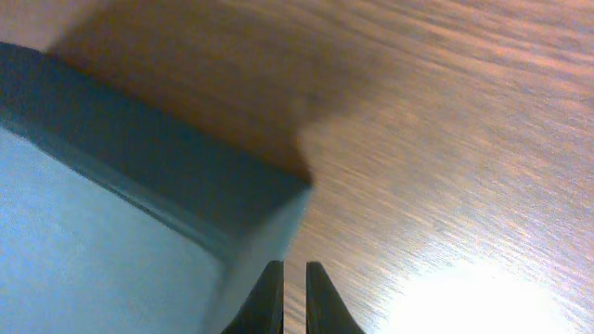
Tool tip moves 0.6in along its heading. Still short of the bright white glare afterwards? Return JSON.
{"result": true}
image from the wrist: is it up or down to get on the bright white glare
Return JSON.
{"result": "down"}
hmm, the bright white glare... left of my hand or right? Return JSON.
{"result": "right"}
